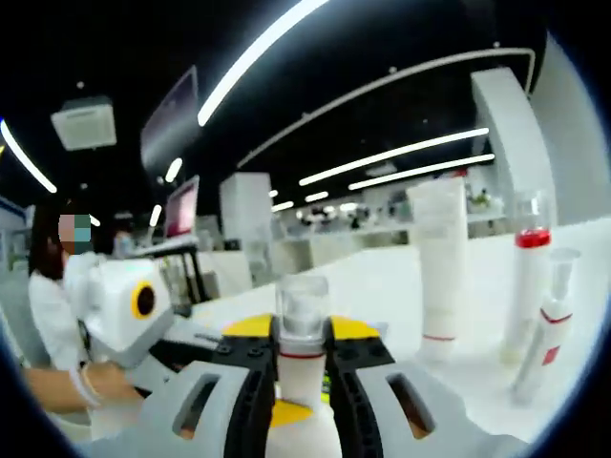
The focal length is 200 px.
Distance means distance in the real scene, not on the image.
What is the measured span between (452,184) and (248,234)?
441.0cm

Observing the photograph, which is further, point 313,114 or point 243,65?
point 313,114

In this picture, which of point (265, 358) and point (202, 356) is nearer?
point (265, 358)

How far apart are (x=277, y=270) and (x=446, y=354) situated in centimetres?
342.1

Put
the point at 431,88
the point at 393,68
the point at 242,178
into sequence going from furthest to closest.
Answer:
1. the point at 242,178
2. the point at 431,88
3. the point at 393,68

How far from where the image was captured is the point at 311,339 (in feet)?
0.30

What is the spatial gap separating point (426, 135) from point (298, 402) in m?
4.86

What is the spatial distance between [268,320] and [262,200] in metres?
4.73

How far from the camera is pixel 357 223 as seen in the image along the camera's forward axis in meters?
3.65

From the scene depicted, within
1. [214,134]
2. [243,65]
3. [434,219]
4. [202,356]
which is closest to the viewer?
[202,356]

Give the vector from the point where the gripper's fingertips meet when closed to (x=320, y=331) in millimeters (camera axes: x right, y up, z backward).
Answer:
(-2, 3, 33)

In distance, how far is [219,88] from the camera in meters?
1.67

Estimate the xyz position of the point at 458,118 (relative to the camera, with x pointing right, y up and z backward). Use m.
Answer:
(3.023, 2.139, -2.632)

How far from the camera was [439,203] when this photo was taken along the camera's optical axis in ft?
0.49

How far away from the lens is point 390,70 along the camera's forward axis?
1.70m

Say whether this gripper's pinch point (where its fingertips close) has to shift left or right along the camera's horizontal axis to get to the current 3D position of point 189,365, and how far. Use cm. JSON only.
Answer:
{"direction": "left", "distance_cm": 5.3}

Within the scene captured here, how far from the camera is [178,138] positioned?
2.134ft

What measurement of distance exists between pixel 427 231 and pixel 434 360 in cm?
14.0

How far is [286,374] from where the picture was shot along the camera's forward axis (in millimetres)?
94

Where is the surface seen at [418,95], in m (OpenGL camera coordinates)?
(1.793, 2.065, -2.271)

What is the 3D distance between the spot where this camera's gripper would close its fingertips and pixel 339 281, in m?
0.45

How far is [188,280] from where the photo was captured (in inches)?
57.81

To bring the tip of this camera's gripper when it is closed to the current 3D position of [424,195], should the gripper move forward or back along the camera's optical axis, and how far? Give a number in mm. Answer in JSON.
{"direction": "forward", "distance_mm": 35}

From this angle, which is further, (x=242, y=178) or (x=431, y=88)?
(x=242, y=178)

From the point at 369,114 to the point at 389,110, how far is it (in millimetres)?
350

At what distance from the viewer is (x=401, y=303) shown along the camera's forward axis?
32.6cm

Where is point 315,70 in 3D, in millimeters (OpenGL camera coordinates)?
(159, 2020, -2003)
